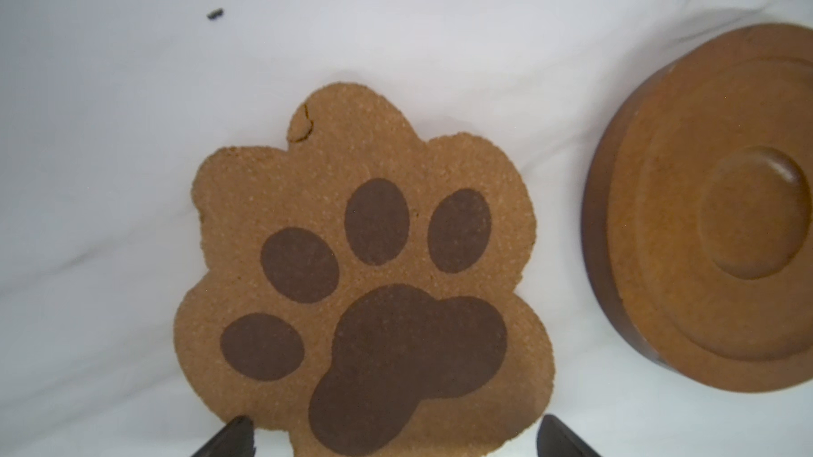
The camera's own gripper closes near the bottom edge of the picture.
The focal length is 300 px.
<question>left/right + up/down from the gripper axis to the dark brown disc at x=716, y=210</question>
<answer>right 106 mm, up 57 mm</answer>
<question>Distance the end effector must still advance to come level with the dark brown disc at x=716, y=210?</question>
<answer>33 mm</answer>
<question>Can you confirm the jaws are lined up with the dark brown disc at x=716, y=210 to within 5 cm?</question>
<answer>no</answer>
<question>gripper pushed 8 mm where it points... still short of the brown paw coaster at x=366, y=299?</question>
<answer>yes</answer>
